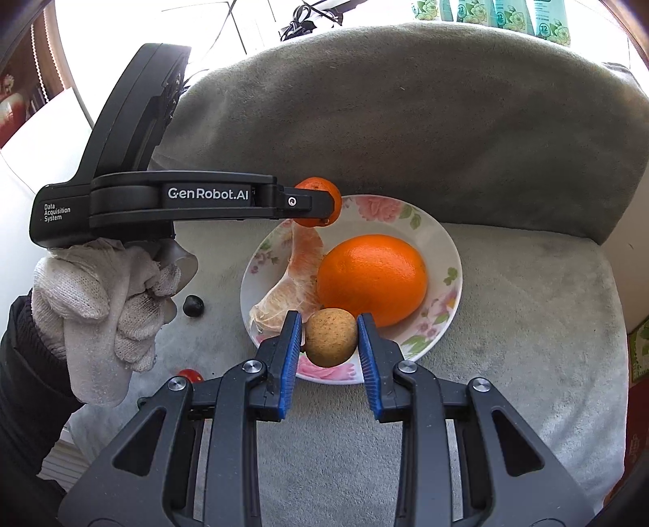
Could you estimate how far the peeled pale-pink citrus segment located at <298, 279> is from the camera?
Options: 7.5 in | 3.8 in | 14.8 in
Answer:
7.5 in
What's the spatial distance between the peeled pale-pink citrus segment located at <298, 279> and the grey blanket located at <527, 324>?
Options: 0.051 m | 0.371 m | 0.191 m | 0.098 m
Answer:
0.191 m
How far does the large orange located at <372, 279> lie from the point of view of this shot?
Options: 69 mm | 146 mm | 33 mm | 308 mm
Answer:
146 mm
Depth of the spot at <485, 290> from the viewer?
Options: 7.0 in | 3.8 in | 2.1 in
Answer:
7.0 in
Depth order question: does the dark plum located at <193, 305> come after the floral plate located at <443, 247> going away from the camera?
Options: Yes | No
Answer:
Yes
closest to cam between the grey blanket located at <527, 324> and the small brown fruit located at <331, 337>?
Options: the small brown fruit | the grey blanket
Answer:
the small brown fruit
